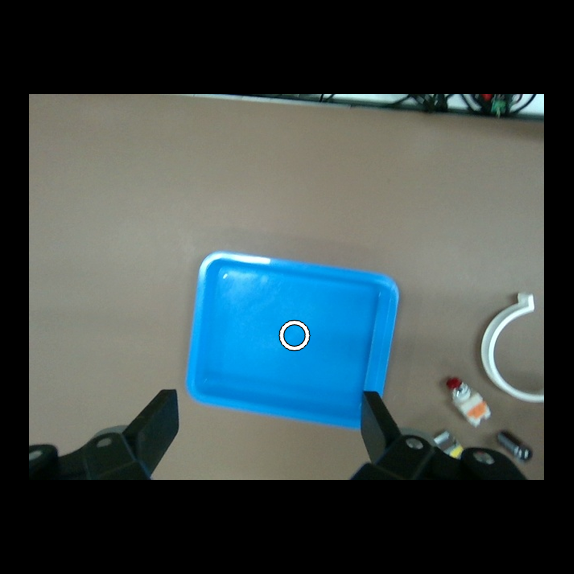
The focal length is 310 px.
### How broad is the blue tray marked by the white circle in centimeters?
33.6

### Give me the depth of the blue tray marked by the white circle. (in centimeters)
55.2

